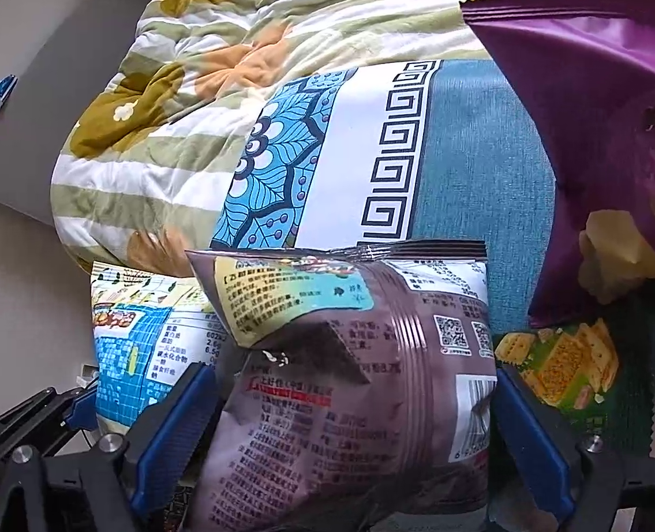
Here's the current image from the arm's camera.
Has point <290, 445> got more than 20 centimetres of space between it and the camera? (yes/no)
no
I'd like the distance from the camera to point <497, 139>.
~14.9 centimetres
Let me know the depth of point <456, 183>.
~15.4 centimetres
What distance is there between point <290, 445> and point <497, 139>?
~15.6 centimetres
distance camera point <279, 343>
~9.0 centimetres
Find the depth of point <116, 104>.
~65.3 centimetres
depth from camera for point <137, 150>
~61.2 centimetres
depth of point <243, 518>
~7.8 centimetres
